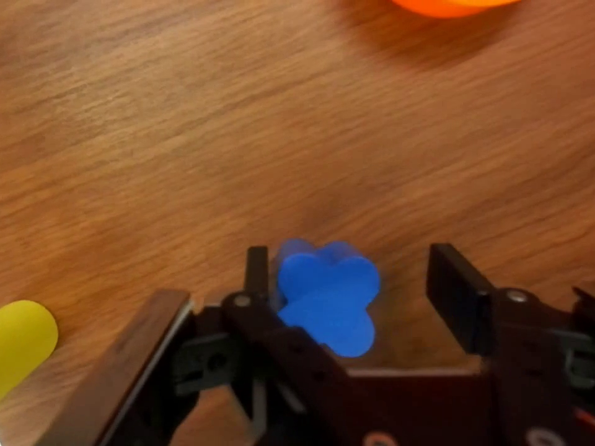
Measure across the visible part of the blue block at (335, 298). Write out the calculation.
Real size: about 3.1 cm
Opposite edges: (281, 295), (372, 300)
Size in pixels = sqrt((372 - 281)^2 + (300 - 295)^2) = 91 px
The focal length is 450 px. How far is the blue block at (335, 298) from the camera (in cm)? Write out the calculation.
Distance = focal length * real size / size in pixels = 450 * 3.1 / 91 = 15.3 cm
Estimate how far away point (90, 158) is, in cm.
19.3
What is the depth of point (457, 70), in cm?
18.5
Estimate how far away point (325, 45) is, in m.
0.185
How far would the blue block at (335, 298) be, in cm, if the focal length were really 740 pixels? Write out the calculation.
Distance = focal length * real size / size in pixels = 740 * 3.1 / 91 = 25.2 cm
